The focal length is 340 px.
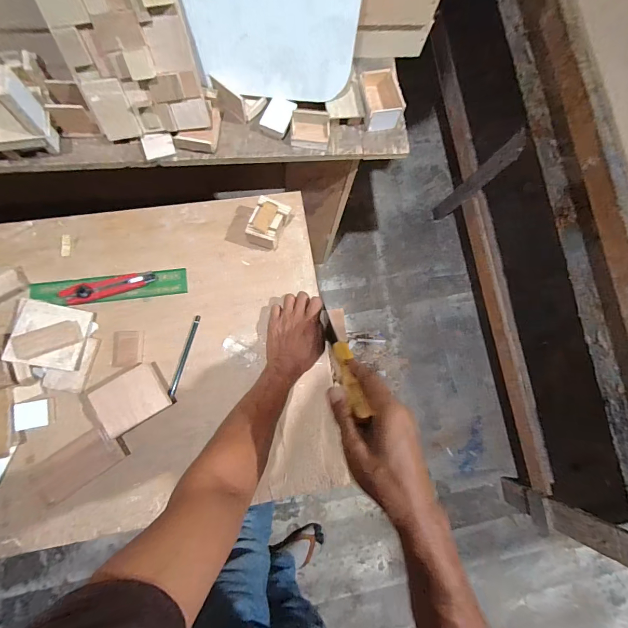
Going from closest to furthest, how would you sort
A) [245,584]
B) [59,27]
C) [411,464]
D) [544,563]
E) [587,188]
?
[411,464]
[59,27]
[245,584]
[587,188]
[544,563]

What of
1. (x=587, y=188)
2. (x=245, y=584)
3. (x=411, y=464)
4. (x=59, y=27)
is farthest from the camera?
(x=587, y=188)

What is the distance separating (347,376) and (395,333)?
1069mm

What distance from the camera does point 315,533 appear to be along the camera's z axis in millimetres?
1196

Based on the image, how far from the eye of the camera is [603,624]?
49.76 inches

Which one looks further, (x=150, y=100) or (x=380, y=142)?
(x=380, y=142)

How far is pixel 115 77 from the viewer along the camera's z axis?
52.9 centimetres

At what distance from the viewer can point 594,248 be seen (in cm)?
85.6

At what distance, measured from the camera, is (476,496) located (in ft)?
4.28

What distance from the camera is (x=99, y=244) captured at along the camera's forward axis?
59.3 cm

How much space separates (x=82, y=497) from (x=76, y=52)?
26.47 inches

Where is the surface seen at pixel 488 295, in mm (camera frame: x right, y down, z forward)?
(675, -71, 1303)

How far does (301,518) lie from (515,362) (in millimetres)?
980

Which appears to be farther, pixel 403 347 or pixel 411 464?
pixel 403 347

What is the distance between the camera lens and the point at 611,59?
83.2cm

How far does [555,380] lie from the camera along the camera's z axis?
4.829ft

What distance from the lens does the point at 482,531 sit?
129.0cm

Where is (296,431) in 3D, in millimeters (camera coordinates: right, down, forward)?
(-30, 195, 563)

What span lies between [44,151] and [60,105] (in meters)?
0.09

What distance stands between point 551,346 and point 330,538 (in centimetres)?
123.4

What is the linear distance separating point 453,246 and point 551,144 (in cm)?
60.9

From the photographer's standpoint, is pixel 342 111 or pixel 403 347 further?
pixel 403 347

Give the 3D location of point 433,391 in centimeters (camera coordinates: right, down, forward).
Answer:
(48.9, 31.7, 138.4)
